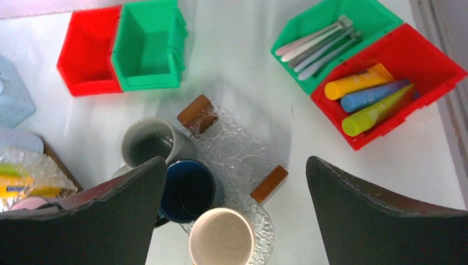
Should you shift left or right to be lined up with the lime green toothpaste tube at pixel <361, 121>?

right

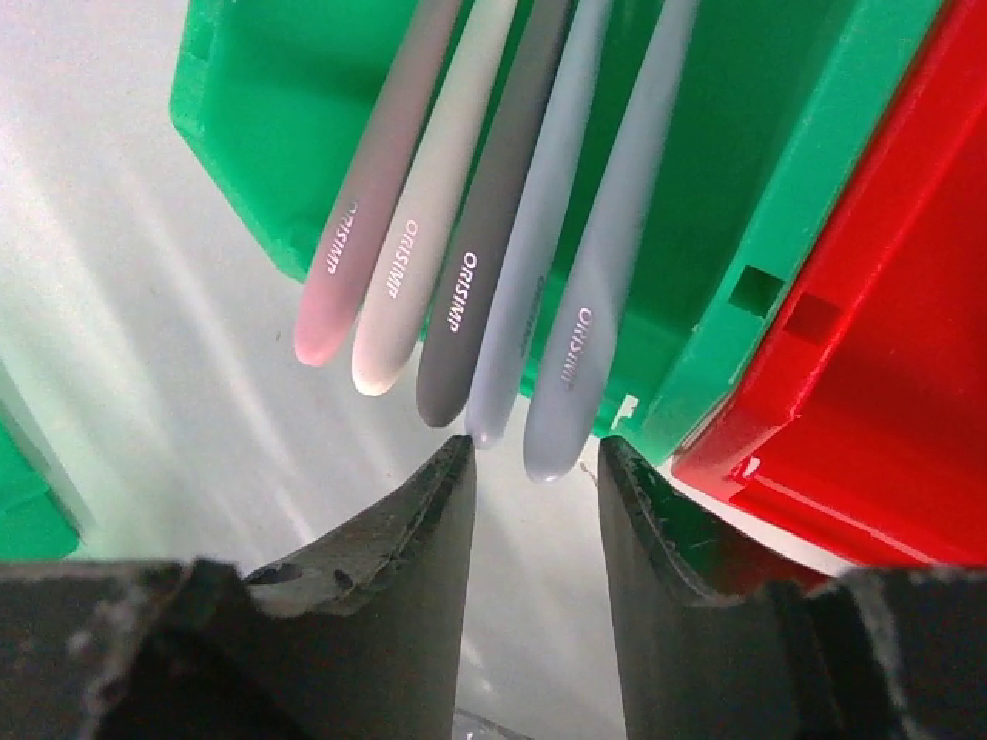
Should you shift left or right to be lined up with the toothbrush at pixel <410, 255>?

left

